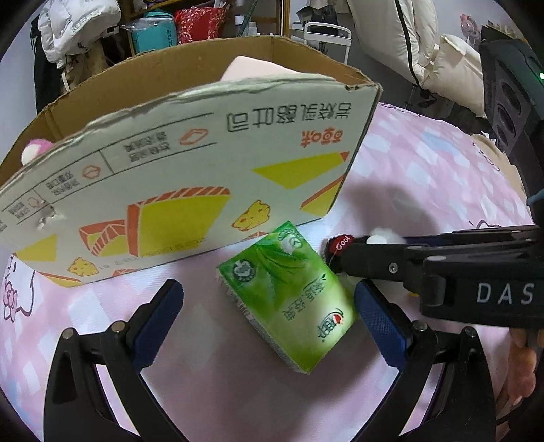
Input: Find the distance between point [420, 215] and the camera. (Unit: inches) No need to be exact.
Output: 7 inches
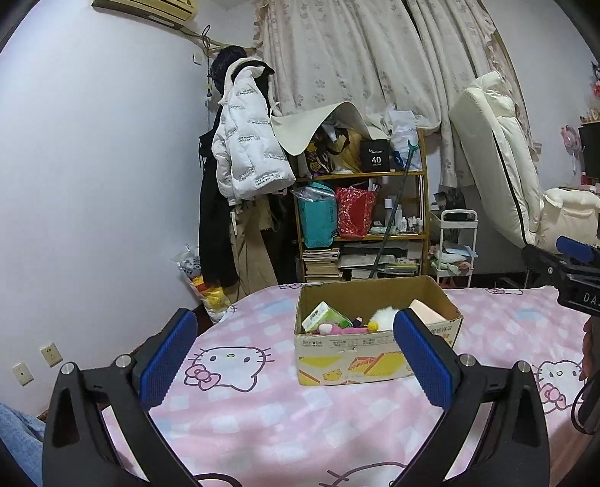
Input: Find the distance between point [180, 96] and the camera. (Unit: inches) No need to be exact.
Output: 43 inches
